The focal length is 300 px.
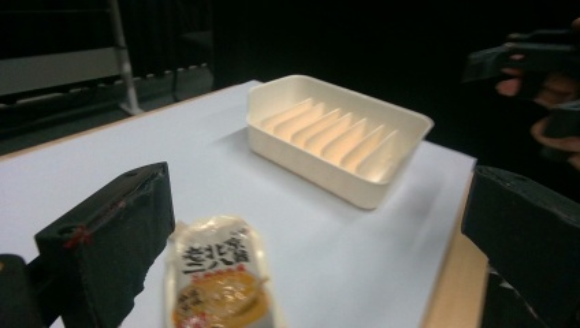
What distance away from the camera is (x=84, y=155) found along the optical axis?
0.406 meters

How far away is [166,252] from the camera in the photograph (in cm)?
29.2

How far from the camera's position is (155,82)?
91.75 inches

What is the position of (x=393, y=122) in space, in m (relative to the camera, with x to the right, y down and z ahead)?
(0.148, -0.060, 0.427)

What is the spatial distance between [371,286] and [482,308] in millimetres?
104

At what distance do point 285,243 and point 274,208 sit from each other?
5.5 centimetres

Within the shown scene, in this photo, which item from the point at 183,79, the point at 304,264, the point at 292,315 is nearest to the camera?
the point at 292,315

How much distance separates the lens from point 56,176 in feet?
1.192

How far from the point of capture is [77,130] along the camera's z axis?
1.657 metres

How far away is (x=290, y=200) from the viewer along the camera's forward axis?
0.376 metres

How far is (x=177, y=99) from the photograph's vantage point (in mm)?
2096

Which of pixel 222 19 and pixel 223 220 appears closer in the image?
pixel 223 220

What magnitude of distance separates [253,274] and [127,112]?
190.2cm

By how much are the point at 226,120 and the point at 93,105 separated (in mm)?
1817

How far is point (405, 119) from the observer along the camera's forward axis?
41.7 centimetres

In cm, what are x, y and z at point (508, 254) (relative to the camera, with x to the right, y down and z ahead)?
(5.5, 2.3, 7.5)

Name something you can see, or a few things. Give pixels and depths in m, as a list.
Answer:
- pouch (214, 274): 0.259 m

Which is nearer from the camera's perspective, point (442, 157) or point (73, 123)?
point (442, 157)
